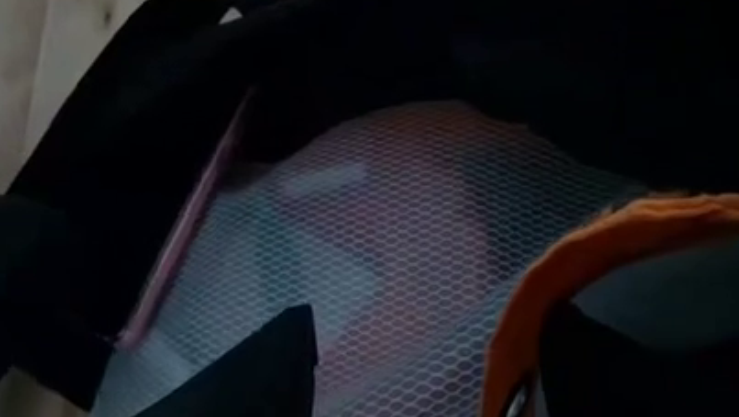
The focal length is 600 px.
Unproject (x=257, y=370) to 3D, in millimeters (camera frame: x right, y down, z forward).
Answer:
(-14, 21, 75)

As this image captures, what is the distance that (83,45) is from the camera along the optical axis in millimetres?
349

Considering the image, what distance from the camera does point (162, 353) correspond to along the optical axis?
24.8cm

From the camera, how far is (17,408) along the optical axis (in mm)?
289

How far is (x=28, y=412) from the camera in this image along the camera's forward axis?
288 millimetres

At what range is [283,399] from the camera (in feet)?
0.251

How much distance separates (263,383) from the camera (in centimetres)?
7.2

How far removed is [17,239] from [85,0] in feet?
0.756

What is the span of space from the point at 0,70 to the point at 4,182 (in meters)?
0.071

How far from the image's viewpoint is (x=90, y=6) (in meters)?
0.357

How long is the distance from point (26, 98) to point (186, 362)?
201 mm

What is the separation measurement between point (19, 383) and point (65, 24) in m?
0.206

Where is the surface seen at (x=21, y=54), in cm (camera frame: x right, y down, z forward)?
(-20.6, -9.1, 35.0)

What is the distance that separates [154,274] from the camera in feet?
0.836

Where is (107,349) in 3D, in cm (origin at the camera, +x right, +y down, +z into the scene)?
(-11.5, 6.2, 25.8)

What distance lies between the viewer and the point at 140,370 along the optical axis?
0.825ft
